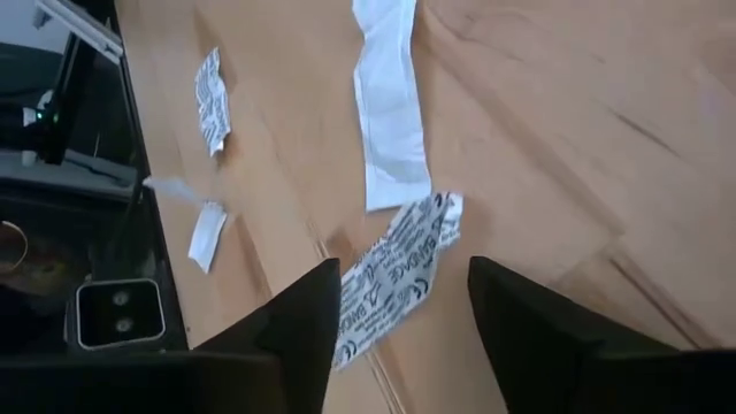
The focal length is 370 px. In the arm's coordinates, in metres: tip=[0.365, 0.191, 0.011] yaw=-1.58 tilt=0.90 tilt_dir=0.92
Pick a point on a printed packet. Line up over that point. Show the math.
Printed packet: at (396, 273)
Going straight down, the gripper lands at: (442, 269)
Gap right in the image ~ -0.018 m
Gap up in the image ~ -0.002 m
Image right, in the arm's axes = (cos(yaw), sin(yaw)) = (cos(-1.58), sin(-1.58)) = (-0.009, -1.000)
Image up, in the arm's axes = (-sin(yaw), cos(yaw)) = (1.000, -0.009)
Move = gap right * image right + gap up * image up = -0.018 * (-0.009, -1.000) + (-0.002) * (1.000, -0.009) = (-0.002, 0.018) m
Goal = tip + move = (0.365, 0.191) + (-0.002, 0.018) = (0.363, 0.209) m
Distance to move = sqrt((-0.002)**2 + 0.018**2) = 0.018 m
Lined up already (within 0.02 m)? 0.018 < 0.02, so yes
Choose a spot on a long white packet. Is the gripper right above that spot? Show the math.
Long white packet: at (389, 115)
Going straight down, the gripper lands at: (442, 269)
Gap right in the image ~ -0.021 m
Gap up in the image ~ 0.056 m
Image right, in the arm's axes = (cos(yaw), sin(yaw)) = (cos(-1.58), sin(-1.58)) = (-0.009, -1.000)
Image up, in the arm's axes = (-sin(yaw), cos(yaw)) = (1.000, -0.009)
Move = gap right * image right + gap up * image up = -0.021 * (-0.009, -1.000) + 0.056 * (1.000, -0.009) = (0.056, 0.020) m
Goal = tip + move = (0.365, 0.191) + (0.056, 0.020) = (0.421, 0.211) m
Distance to move = sqrt(0.056**2 + 0.020**2) = 0.059 m
Lined up (within 0.02 m)? 0.059 >= 0.02, so no
